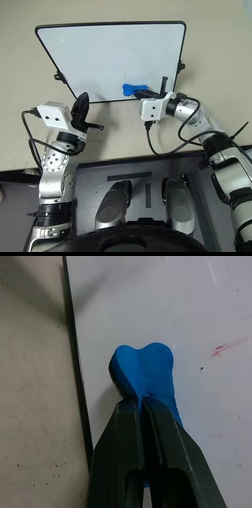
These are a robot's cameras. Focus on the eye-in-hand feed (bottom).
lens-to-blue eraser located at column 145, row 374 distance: 0.110 m
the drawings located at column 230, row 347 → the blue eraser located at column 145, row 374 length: 0.046 m
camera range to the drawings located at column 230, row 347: 0.110 m
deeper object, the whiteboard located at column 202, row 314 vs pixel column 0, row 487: the whiteboard located at column 202, row 314
